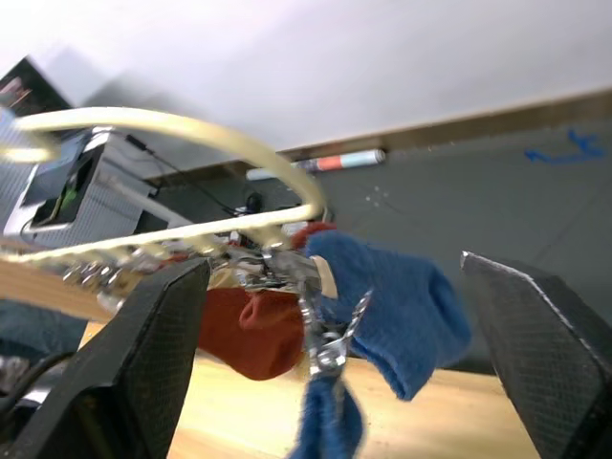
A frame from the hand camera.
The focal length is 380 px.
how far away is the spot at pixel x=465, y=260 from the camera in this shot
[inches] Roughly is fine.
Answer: 4
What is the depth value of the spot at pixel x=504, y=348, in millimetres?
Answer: 84
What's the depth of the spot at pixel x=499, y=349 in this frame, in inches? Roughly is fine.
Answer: 3
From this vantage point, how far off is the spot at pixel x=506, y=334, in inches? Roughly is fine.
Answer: 3
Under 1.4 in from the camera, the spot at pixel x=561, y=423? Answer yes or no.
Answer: no
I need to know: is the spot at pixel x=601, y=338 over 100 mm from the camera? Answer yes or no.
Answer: no
